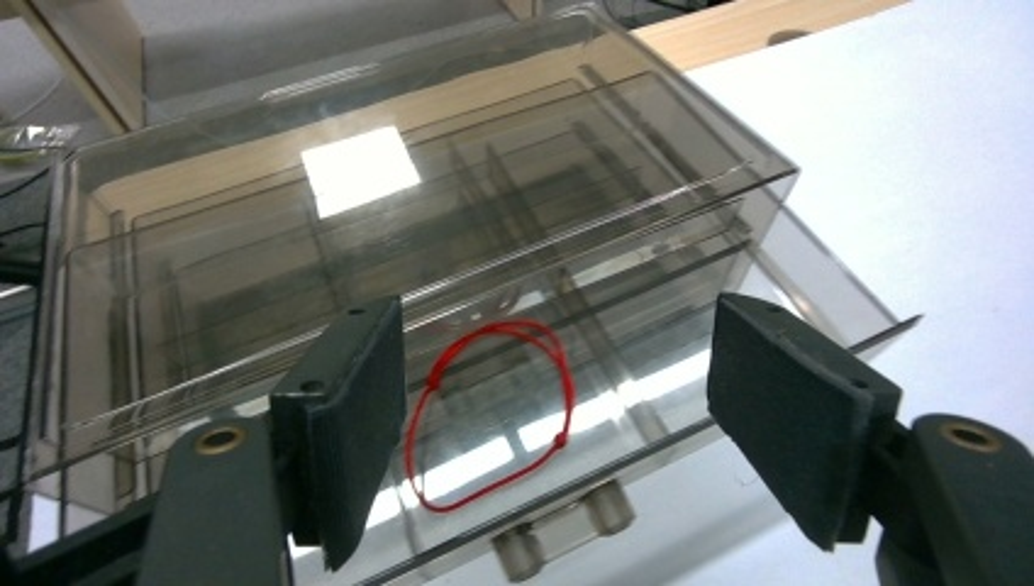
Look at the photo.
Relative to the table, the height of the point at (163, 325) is 0.06 m.
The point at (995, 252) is 0.00 m above the table.
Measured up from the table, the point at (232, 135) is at 0.09 m.
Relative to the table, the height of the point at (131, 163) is 0.09 m.
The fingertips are 0.13 m off the table.
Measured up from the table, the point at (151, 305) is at 0.06 m.
